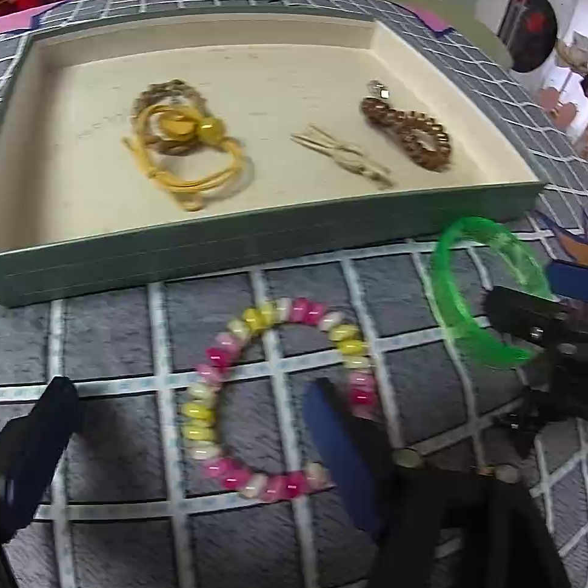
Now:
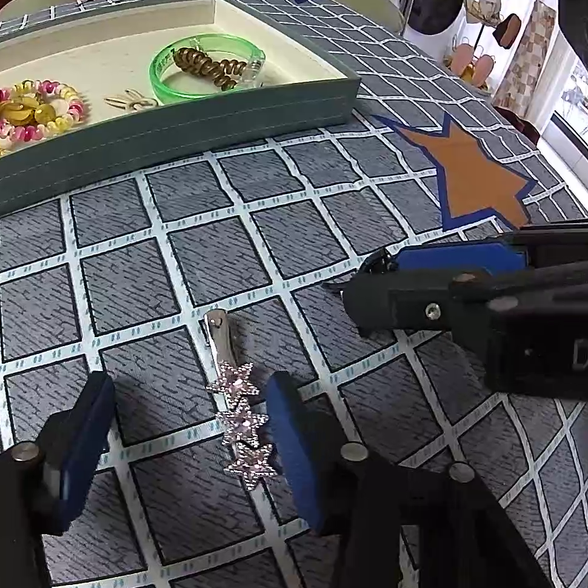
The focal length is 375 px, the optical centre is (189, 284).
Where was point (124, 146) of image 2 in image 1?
[343, 227]
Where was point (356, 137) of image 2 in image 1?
[526, 240]
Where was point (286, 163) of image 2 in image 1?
[478, 270]
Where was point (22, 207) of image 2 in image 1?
[198, 273]
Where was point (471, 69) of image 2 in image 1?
[554, 114]
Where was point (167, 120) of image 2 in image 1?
[396, 207]
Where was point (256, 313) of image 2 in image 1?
[453, 456]
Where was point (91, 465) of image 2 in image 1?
on the gripper
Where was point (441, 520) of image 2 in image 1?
on the gripper
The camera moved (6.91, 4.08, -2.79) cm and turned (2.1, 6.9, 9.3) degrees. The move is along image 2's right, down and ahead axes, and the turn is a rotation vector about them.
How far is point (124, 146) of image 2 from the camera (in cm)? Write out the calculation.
In image 1: (343, 227)
Lens distortion: too large to triangulate
Depth ≈ 16.7 cm
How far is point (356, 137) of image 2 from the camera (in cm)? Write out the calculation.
In image 1: (526, 240)
Lens distortion: too large to triangulate
Depth ≈ 20.4 cm
